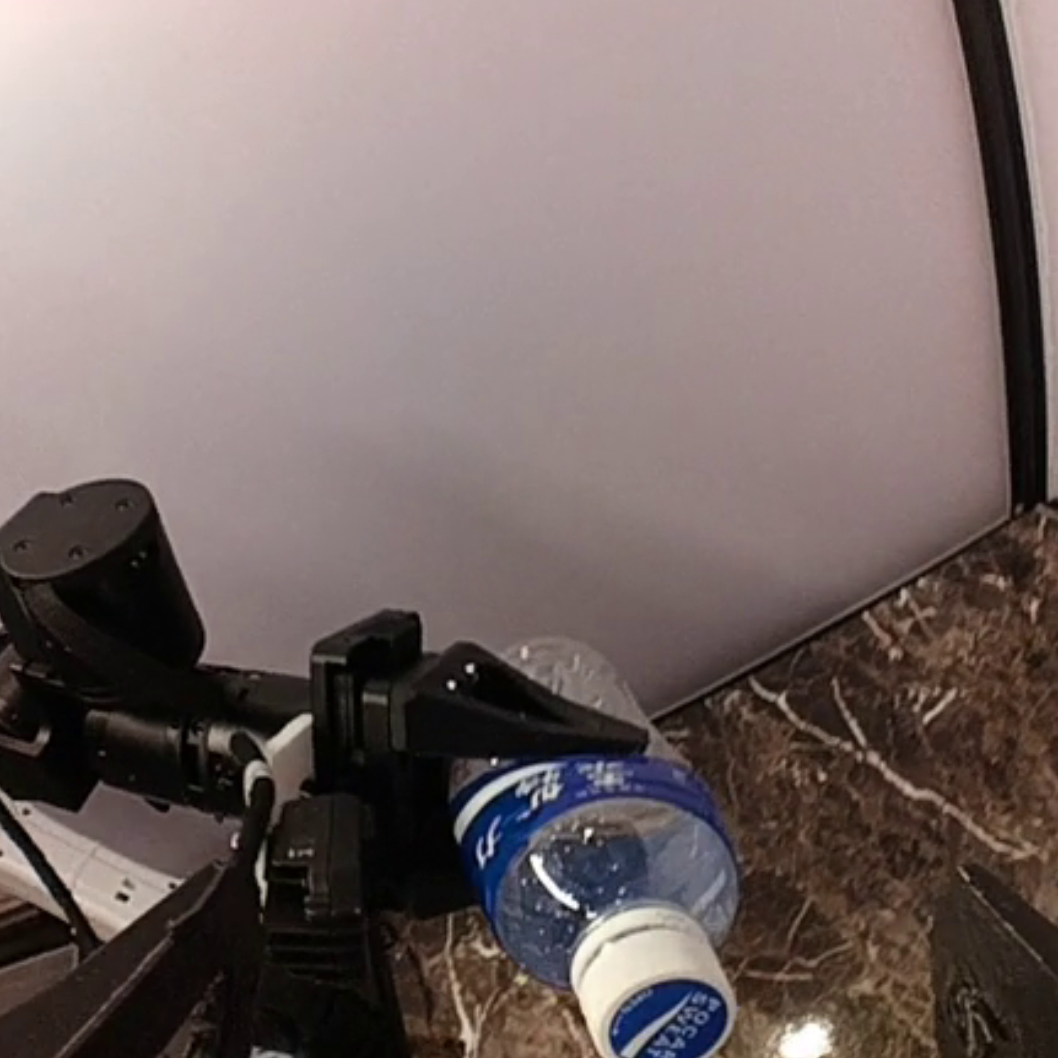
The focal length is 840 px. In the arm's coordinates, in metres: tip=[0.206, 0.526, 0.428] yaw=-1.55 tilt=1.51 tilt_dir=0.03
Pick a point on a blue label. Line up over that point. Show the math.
Blue label: pixel (499, 823)
Going straight down, the gripper lands: below the image
Gap right in the image ≈ -0.044 m
Gap up in the image ≈ 0.081 m
Image right, in the arm's axes = (cos(yaw), sin(yaw)) = (cos(-1.55), sin(-1.55)) = (0.021, -1.000)
Image up, in the arm's axes = (-sin(yaw), cos(yaw)) = (1.000, 0.021)
Move = gap right × image right + gap up × image up = -0.044 × (0.021, -1.000) + 0.081 × (1.000, 0.021) = (0.080, 0.046) m
Target = tip + move = (0.206, 0.526) + (0.080, 0.046) = (0.286, 0.572) m
Length of the move = √(0.080² + 0.046²) = 0.092 m
Lined up before moving (within 0.02 m)? 0.092 ≥ 0.02, so no
